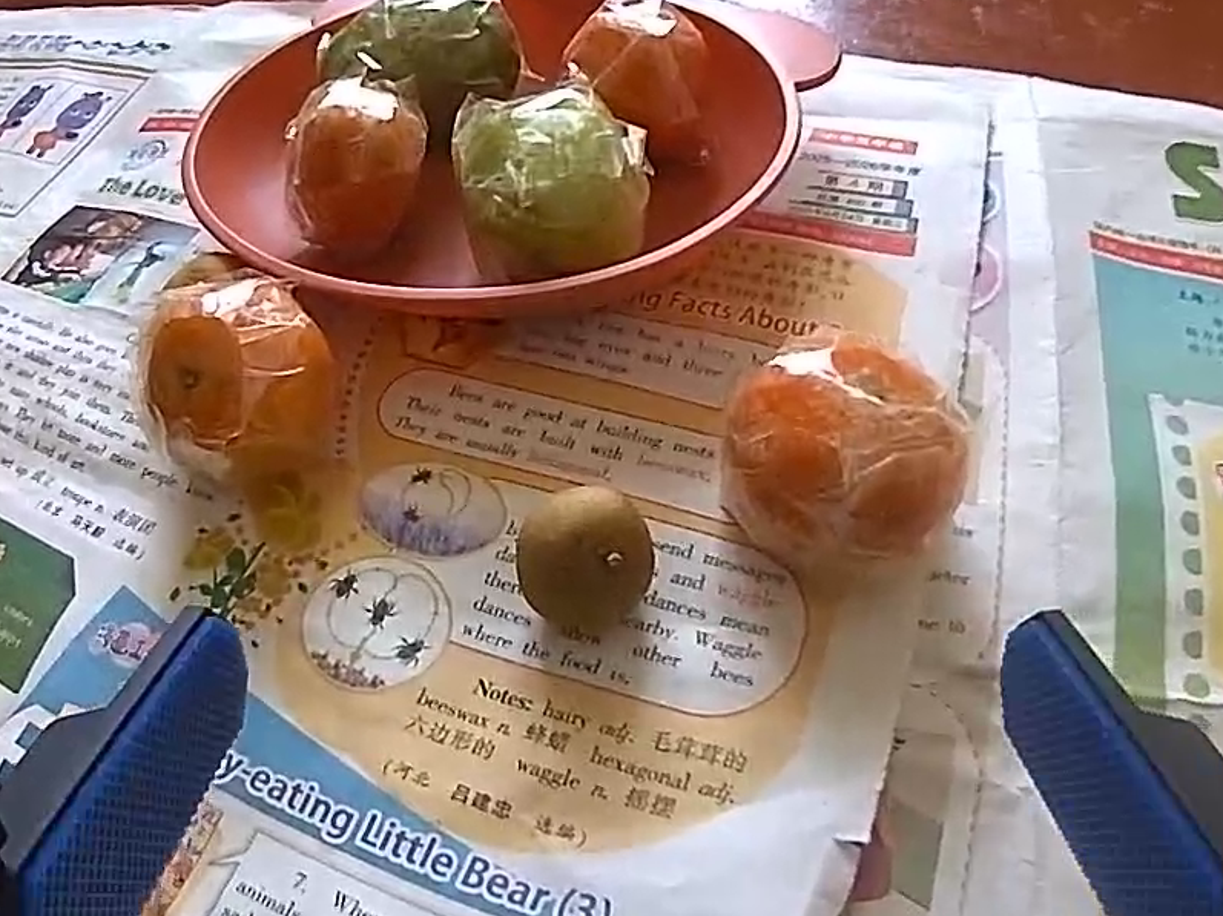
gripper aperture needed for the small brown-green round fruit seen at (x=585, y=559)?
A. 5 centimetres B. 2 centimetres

B.

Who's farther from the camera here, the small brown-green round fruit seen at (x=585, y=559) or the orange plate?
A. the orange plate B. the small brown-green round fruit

A.

